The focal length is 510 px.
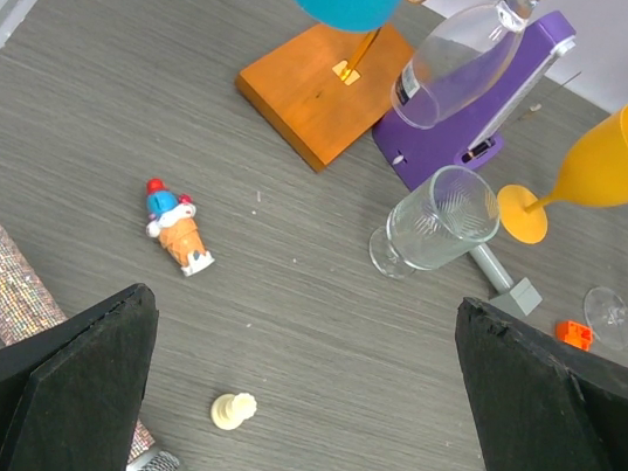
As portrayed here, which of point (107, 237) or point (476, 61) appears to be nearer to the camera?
point (476, 61)

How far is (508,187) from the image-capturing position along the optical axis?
591mm

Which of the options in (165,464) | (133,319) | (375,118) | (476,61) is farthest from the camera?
(375,118)

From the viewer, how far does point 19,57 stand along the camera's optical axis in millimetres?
425

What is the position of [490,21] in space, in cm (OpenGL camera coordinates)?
(11.7, 14.2, -33.3)

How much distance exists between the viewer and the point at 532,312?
53.6 centimetres

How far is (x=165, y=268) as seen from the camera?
40.4 cm

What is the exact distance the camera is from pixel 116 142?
430 mm

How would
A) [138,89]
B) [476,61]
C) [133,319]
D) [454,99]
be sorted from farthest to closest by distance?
[138,89], [454,99], [476,61], [133,319]

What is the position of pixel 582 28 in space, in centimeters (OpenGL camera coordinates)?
(35.9, 27.6, -66.9)

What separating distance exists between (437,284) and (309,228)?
0.470ft

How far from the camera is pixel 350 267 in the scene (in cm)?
47.0

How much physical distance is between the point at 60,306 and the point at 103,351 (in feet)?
0.953

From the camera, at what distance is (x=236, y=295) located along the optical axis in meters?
0.418

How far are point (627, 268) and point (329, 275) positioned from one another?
1.359ft

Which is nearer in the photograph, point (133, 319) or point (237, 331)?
point (133, 319)

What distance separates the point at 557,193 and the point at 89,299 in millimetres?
459

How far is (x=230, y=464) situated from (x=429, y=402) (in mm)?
185

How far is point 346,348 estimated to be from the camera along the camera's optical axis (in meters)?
0.438

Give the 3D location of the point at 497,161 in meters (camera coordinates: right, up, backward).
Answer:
(0.221, 0.088, -0.606)

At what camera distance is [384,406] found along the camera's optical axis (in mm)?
431

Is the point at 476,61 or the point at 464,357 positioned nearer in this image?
the point at 464,357

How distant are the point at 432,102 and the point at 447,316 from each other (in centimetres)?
21.0
